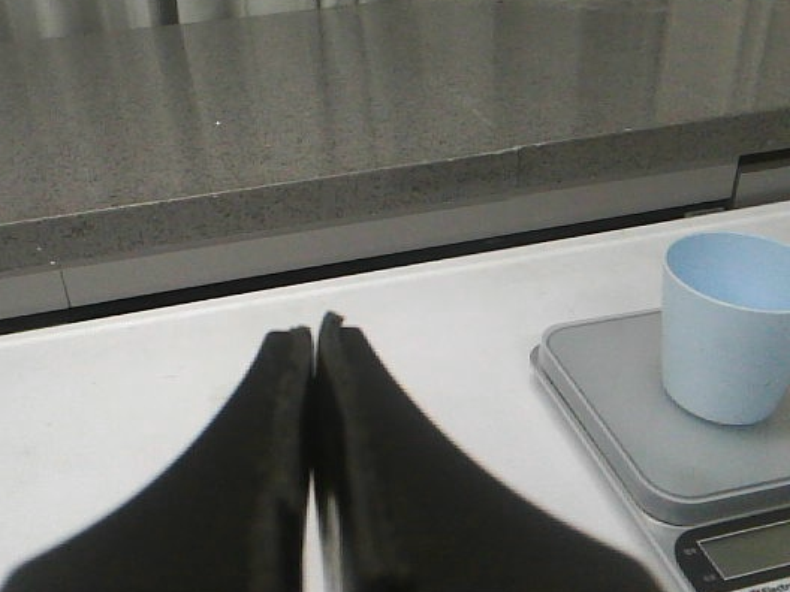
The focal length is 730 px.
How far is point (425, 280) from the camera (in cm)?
60.0
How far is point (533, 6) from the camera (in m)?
1.04
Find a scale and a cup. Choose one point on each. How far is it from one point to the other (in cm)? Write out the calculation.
Scale: at (705, 486), depth ≈ 35.7 cm
Cup: at (724, 314), depth ≈ 35.2 cm
Offset across the image ≈ 8.4 cm
Depth offset = 35.7 - 35.2 = 0.5 cm
Total distance = √(offset across the image² + depth offset²) = √(8.4² + 0.5²) = 8.4 cm
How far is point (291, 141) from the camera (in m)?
0.65
